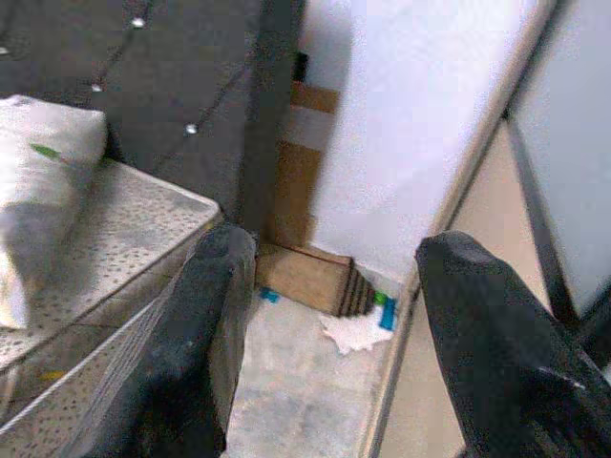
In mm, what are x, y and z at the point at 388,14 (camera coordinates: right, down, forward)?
(200, -511, 935)

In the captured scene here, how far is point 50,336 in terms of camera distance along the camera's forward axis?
20.07 inches

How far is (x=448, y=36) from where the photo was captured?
913 millimetres

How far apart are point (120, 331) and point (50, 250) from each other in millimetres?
171

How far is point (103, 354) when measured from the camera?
0.597 meters

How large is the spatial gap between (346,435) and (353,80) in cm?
87.4

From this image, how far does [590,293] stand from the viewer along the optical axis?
29.7cm

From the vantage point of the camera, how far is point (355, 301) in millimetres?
1150

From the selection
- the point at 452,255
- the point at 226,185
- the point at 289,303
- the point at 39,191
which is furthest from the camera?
the point at 289,303

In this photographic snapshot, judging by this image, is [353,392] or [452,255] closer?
[452,255]

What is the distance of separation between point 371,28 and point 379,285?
0.748 meters

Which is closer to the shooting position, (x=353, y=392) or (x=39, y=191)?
(x=39, y=191)

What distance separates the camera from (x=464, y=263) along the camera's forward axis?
0.080 meters

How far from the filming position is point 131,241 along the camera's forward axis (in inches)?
27.55

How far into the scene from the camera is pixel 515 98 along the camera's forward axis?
88.1 centimetres

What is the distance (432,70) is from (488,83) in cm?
13.4

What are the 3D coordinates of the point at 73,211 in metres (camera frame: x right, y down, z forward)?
(-0.385, -0.023, 0.636)

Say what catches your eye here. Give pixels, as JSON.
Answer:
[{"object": "white wall", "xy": [420, 123]}]
